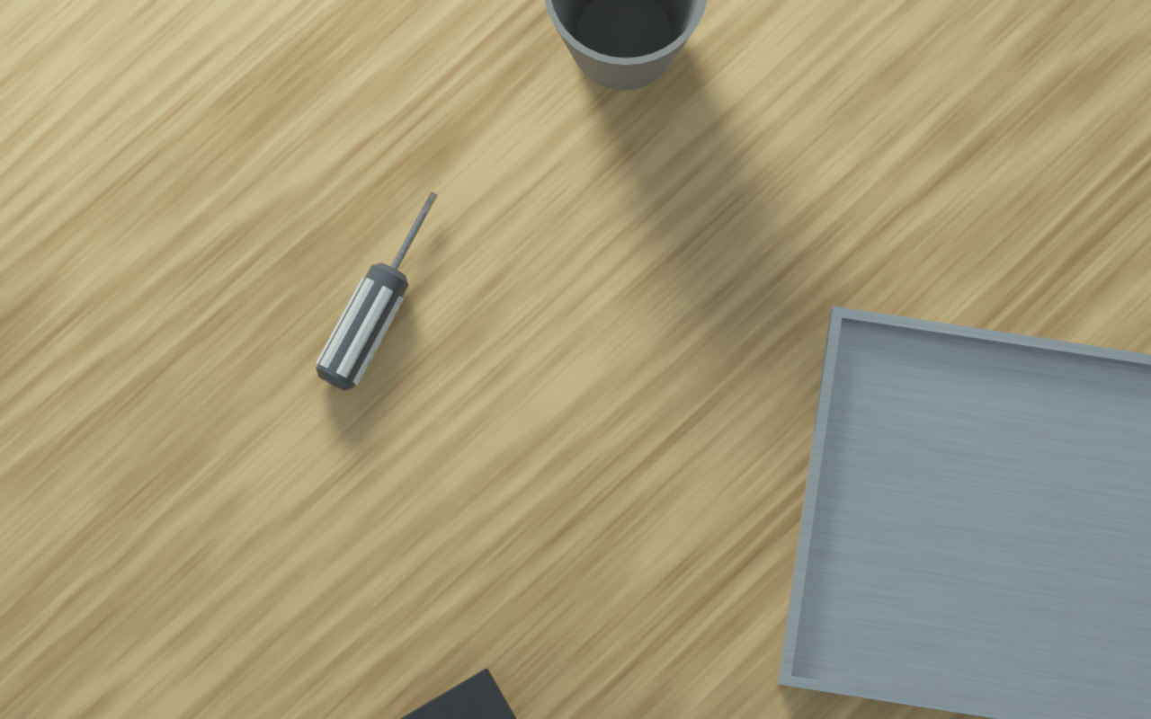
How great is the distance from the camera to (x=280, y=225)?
1.066m

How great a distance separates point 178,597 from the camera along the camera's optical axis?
3.416 feet

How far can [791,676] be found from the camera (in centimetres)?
102.0

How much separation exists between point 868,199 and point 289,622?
0.334 m

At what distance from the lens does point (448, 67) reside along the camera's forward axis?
1.076 m

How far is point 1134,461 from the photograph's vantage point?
1043 mm

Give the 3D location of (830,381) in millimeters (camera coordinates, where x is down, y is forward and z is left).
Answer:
(10, 1039, -117)

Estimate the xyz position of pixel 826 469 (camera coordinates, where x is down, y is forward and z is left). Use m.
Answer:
(0.051, 1.044, -0.116)

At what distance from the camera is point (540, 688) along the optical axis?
1034mm

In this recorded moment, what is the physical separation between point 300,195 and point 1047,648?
1.327 ft

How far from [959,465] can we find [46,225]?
441mm

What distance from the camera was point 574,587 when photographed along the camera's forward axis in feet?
3.413

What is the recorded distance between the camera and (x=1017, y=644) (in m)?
1.032

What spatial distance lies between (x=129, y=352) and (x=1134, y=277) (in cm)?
47.1

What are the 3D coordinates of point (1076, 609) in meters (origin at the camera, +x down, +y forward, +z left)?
(0.114, 1.034, -0.229)

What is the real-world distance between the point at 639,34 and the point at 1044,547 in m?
0.305

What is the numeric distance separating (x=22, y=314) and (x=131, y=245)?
60 millimetres

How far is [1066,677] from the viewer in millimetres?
1029
